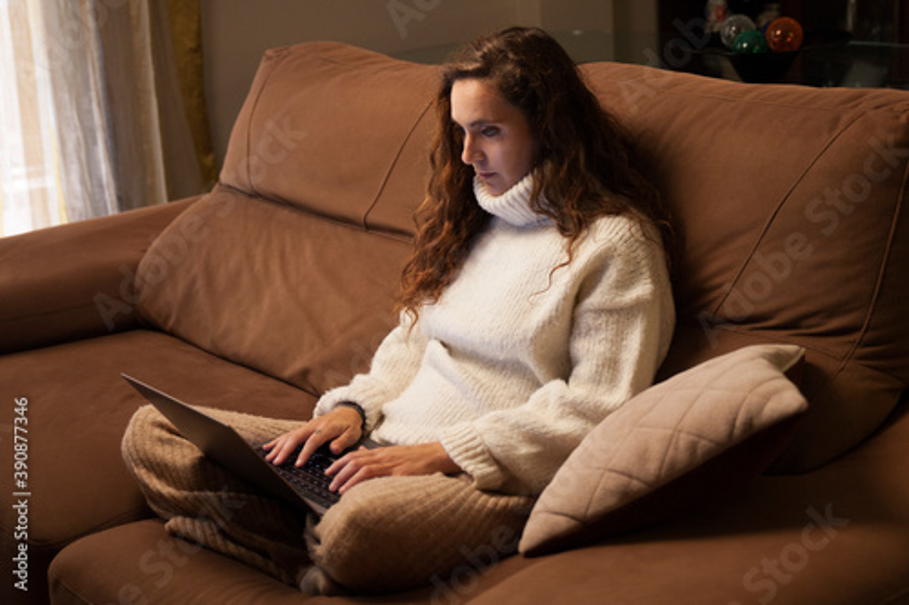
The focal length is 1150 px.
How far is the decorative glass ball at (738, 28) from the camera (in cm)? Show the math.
Opposite edges: (721, 42), (751, 19)
Physical size ≈ 10.2 cm
Size in the image = √((751 − 721)² + (42 − 19)²) = 38 px
Depth = focal length × physical size / size in the image = 1150 × 10.2 / 38 = 308.7 cm
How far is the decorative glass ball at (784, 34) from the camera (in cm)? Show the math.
Opposite edges: (764, 34), (804, 34)
Physical size ≈ 9.9 cm
Size in the image = 804 − 764 = 40 px
Depth = focal length × physical size / size in the image = 1150 × 9.9 / 40 = 284.6 cm
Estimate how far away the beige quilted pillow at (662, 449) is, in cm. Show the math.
Opposite edges: (517, 547), (804, 350)
Physical size ≈ 37.0 cm
Size in the image = √((804 − 517)² + (547 − 350)²) = 348 px
Depth = focal length × physical size / size in the image = 1150 × 37.0 / 348 = 122.3 cm
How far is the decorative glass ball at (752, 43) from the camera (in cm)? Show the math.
Opposite edges: (732, 47), (767, 46)
Physical size ≈ 9.2 cm
Size in the image = √((767 − 732)² + (47 − 46)²) = 35 px
Depth = focal length × physical size / size in the image = 1150 × 9.2 / 35 = 302.3 cm
